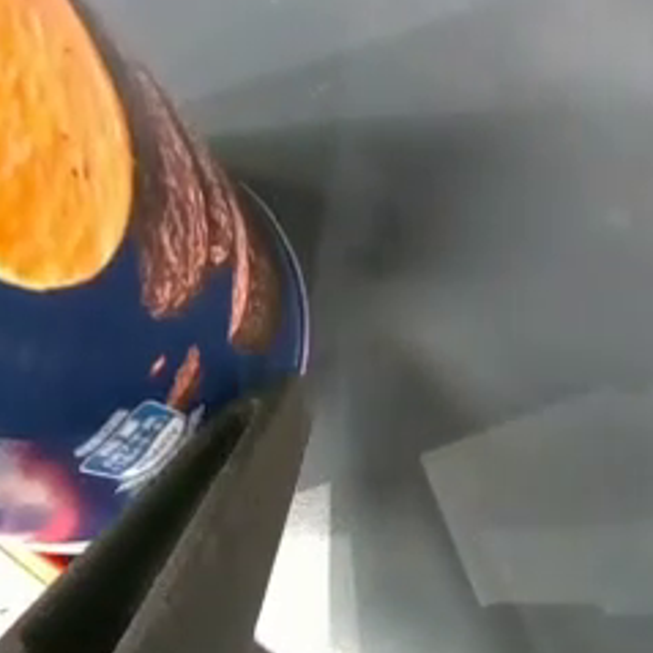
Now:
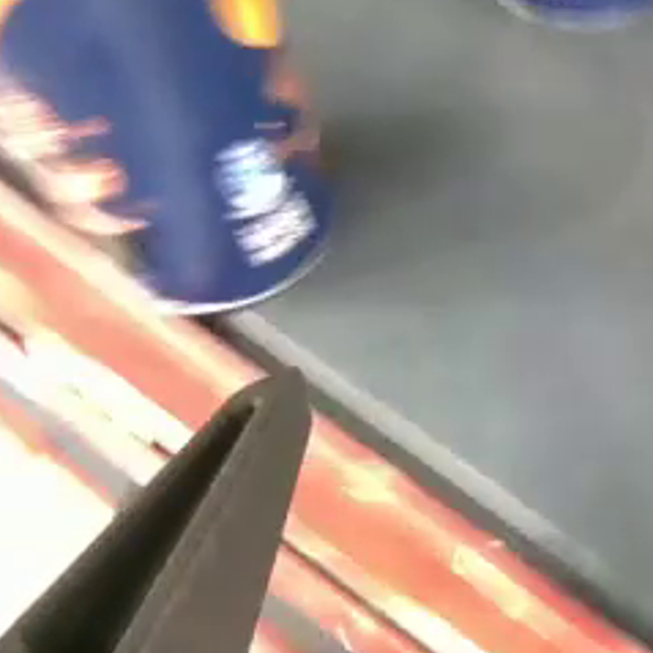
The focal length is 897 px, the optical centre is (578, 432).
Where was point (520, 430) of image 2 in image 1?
out of view
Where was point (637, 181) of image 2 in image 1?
out of view
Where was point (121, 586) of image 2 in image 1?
on the gripper
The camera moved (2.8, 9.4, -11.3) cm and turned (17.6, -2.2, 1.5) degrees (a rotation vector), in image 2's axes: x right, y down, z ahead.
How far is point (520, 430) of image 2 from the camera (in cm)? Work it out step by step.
Match in image 1: out of view, so can't triangulate
Depth by eye ≈ 21.9 cm
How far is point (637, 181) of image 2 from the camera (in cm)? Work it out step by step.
Match in image 1: out of view, so can't triangulate
Depth by eye ≈ 25.8 cm
